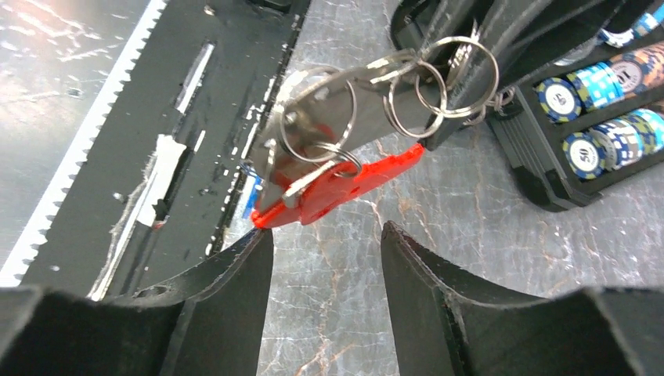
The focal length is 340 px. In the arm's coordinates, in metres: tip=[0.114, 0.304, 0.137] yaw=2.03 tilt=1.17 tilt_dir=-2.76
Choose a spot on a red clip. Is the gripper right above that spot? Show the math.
Red clip: pixel (333, 189)
Going straight down, the gripper lands at: (299, 252)
Offset right in the image ≈ 0.002 m
Offset up in the image ≈ 0.015 m
Image right, in the arm's axes = (cos(yaw), sin(yaw)) = (cos(2.03), sin(2.03)) = (-0.443, 0.896)
Image up, in the arm's axes = (-sin(yaw), cos(yaw)) = (-0.896, -0.443)
Move = offset right · image right + offset up · image up = 0.002 · (-0.443, 0.896) + 0.015 · (-0.896, -0.443) = (-0.014, -0.005) m
Target = tip + move = (0.114, 0.304) + (-0.014, -0.005) = (0.100, 0.299) m
Length of the move = √((-0.014)² + (-0.005)²) = 0.015 m
Lined up (within 0.02 m)? 0.015 < 0.02, so yes
